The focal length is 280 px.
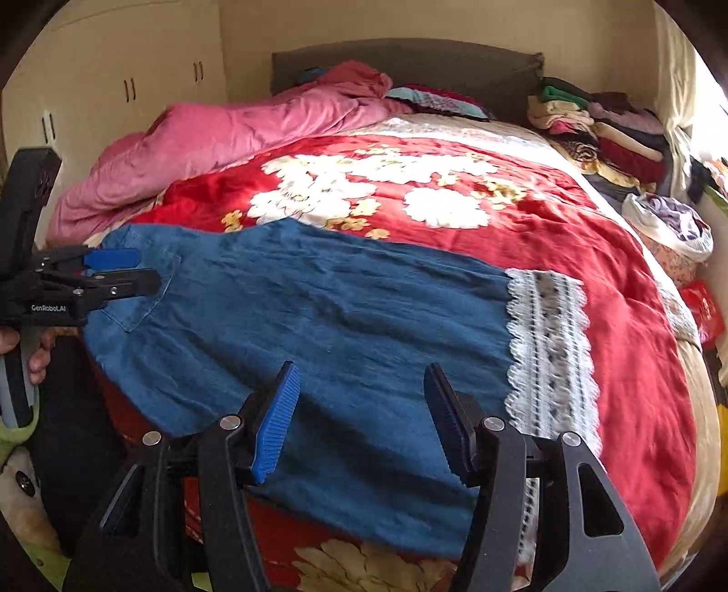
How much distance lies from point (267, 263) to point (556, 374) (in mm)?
237

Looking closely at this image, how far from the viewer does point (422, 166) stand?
1.401 feet

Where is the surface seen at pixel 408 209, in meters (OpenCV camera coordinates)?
(0.056, -0.108, 0.322)

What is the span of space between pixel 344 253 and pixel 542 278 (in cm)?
16.8

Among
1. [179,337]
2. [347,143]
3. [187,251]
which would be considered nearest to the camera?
[179,337]

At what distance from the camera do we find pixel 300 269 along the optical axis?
224 mm

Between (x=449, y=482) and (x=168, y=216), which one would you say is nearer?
(x=449, y=482)

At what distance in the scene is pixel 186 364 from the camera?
0.17 meters

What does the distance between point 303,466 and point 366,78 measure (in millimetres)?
1755

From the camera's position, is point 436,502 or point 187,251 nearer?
point 436,502

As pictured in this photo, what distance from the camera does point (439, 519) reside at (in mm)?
97

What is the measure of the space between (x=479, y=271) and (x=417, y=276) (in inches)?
2.08

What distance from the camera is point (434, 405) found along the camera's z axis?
9.8cm

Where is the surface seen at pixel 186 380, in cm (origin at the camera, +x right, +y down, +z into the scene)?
(-12.3, 5.7, 16.3)

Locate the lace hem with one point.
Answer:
[551,345]

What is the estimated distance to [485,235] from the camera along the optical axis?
0.28m

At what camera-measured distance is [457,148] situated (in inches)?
22.77

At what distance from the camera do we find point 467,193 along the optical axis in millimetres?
358
